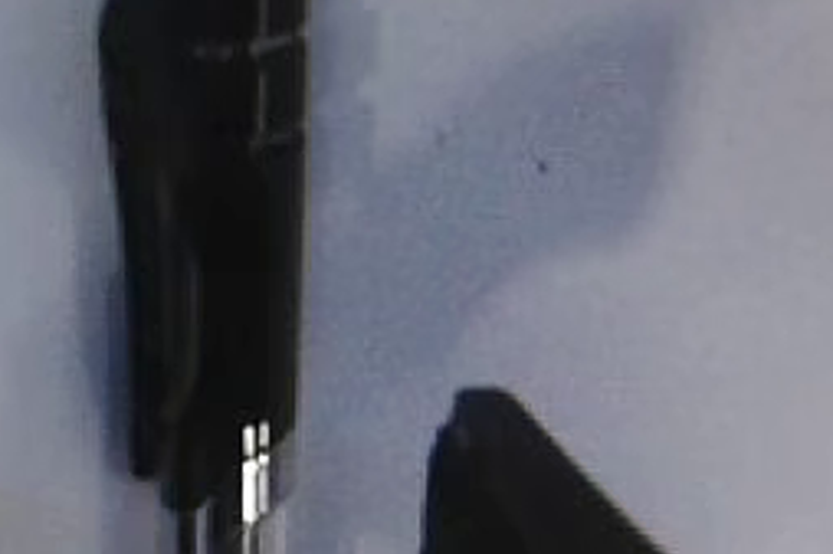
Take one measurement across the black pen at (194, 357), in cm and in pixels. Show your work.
Real span: about 1.4 cm
Edges: (126, 357), (300, 357)
Span in pixels = 300 - 126 = 174 px
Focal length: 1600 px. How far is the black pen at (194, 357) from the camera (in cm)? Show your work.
Distance = focal length * real span / span in pixels = 1600 * 1.4 / 174 = 12.9 cm
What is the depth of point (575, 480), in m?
0.102
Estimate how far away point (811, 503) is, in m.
0.145
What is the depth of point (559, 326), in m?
0.138
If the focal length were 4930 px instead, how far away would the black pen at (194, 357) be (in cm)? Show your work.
Distance = focal length * real span / span in pixels = 4930 * 1.4 / 174 = 39.7 cm
